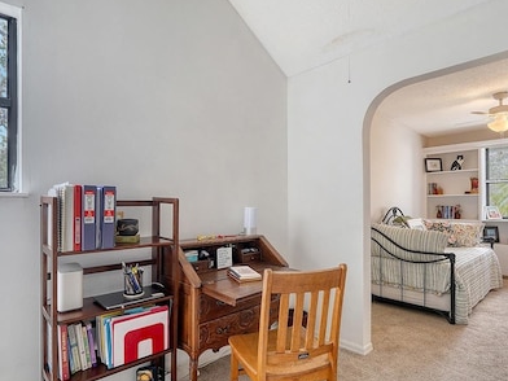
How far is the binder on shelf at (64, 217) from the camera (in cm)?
144.6
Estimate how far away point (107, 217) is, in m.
1.539
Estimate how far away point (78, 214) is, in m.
1.462
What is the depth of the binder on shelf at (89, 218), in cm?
148.8
